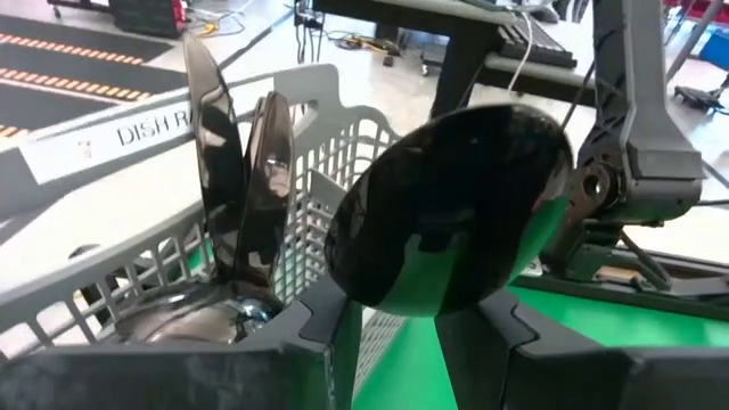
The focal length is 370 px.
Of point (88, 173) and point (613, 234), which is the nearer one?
point (88, 173)

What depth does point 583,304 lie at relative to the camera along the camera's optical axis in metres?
0.354

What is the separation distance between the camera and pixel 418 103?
267.6 centimetres

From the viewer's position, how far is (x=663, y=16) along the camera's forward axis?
12.25 inches

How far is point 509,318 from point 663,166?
290 millimetres

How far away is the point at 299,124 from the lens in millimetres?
227

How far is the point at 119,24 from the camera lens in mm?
2937

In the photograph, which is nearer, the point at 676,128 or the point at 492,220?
the point at 492,220

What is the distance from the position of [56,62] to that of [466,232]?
325.6cm

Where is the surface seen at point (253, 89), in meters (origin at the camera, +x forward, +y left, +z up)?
(0.178, 0.055, 0.058)

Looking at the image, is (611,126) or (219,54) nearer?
(611,126)

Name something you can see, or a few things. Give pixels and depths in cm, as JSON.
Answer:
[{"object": "dark shiny spoon", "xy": [449, 211], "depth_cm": 6.2}]

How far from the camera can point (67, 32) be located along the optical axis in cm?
278.3

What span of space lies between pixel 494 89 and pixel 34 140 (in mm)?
801

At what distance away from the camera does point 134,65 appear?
251.7 centimetres

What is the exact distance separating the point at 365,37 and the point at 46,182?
3714 mm

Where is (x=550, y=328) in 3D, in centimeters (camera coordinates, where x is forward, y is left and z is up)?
(6.5, -3.2, -2.1)

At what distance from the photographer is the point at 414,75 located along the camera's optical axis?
3.081 metres
